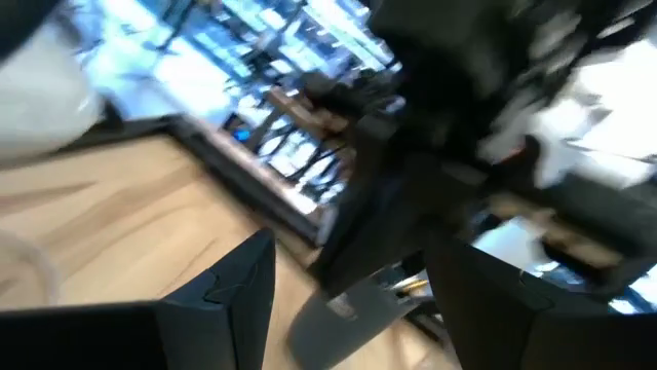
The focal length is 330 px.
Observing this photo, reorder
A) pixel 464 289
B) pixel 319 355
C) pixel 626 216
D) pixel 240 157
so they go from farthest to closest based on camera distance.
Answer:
pixel 240 157 → pixel 319 355 → pixel 626 216 → pixel 464 289

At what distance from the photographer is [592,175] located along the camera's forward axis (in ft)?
0.379

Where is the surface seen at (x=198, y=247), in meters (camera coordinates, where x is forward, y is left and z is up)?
(0.370, 0.147, -0.066)

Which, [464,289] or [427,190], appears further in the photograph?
[427,190]

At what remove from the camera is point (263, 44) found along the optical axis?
151.21 inches

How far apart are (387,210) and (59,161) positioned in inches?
13.70

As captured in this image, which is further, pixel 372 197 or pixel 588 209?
pixel 372 197

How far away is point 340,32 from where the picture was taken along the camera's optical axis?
3.849m

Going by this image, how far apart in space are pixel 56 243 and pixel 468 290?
30.9 cm

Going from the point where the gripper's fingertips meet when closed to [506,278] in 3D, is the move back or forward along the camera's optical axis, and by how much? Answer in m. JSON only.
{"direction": "back", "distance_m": 0.038}

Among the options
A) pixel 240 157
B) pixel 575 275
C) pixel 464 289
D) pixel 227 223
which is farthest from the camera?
pixel 240 157

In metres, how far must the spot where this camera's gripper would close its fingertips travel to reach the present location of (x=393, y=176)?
0.058

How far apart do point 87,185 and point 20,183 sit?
0.177 feet

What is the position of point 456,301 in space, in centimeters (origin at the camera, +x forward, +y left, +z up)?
(8.4, -3.2, -2.9)

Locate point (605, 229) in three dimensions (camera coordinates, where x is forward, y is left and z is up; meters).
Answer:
(0.109, -0.091, -0.014)

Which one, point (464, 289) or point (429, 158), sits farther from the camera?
point (429, 158)

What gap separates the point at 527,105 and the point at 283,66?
405.7 cm

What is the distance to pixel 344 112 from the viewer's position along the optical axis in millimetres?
199

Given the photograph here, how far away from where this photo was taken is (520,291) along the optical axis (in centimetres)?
6.5

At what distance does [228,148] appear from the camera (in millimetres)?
645

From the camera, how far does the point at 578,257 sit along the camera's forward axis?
0.131m

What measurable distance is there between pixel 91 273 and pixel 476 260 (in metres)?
0.290

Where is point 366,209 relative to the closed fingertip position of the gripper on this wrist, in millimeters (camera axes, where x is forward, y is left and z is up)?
(49, -7, 9)

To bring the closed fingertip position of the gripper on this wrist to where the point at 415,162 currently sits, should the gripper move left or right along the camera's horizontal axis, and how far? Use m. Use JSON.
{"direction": "right", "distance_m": 0.027}

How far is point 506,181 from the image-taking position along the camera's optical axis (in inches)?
5.40

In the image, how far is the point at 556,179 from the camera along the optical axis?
120 millimetres

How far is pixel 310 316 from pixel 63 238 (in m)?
0.220
